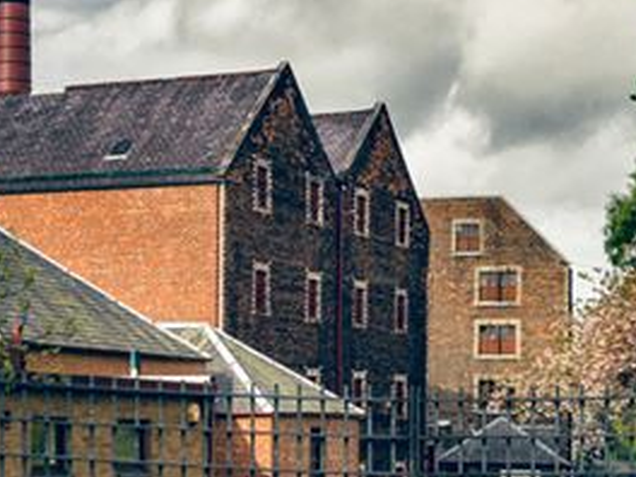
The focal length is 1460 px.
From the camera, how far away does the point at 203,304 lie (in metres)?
36.2

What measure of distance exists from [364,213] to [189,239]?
32.0 ft

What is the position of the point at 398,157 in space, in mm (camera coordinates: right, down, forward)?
(2632, -2600, 47777)

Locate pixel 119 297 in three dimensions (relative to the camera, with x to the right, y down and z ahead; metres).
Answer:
(-4.93, 1.49, 36.73)

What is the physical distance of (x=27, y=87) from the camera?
1674 inches

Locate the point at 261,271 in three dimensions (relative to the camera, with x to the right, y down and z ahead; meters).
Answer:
(-1.46, 0.86, 38.16)

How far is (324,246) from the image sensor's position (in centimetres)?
4198

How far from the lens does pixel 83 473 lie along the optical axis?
22535 mm

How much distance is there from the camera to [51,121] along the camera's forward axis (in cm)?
4026

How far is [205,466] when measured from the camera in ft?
38.5

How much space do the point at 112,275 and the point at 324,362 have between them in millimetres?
7650

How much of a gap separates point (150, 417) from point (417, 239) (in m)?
26.2

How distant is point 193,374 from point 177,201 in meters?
9.67

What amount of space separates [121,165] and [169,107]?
259 cm

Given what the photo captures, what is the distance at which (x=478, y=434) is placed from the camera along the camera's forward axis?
11154mm

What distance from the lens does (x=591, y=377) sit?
134 ft

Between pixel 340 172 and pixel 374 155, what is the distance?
91.6 inches

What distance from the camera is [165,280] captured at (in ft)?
120
